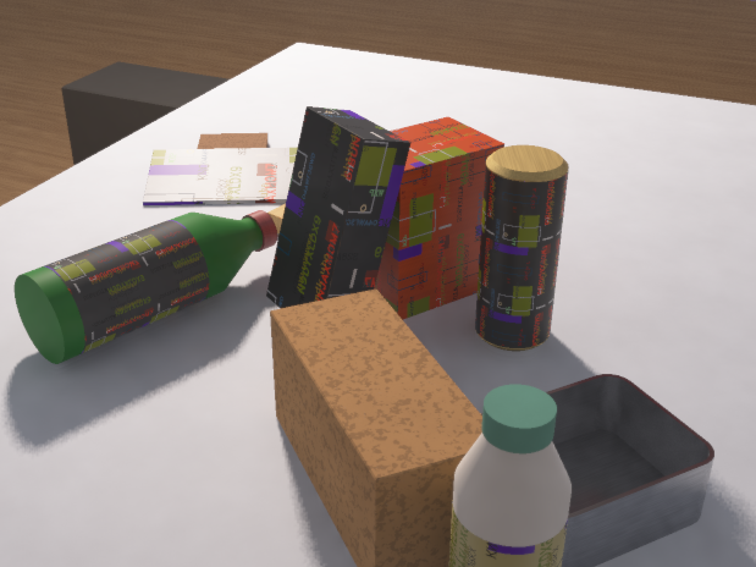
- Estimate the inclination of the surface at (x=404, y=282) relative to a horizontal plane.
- Roughly 90 degrees
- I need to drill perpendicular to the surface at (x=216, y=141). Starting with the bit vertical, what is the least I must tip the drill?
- Roughly 0 degrees
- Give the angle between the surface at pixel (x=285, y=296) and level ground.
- Roughly 74 degrees
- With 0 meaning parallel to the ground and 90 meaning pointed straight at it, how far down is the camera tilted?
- Roughly 30 degrees
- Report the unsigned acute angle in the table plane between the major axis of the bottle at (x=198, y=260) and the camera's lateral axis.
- Roughly 45 degrees
